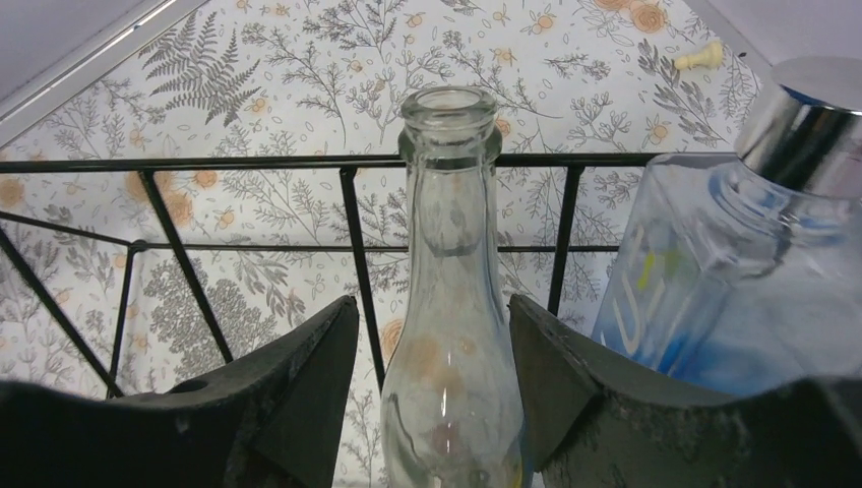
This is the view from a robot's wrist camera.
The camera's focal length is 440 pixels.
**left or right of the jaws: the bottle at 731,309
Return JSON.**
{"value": "right"}

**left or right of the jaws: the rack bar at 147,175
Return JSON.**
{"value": "left"}

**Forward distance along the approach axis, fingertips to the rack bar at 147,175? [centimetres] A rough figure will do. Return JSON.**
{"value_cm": 6}

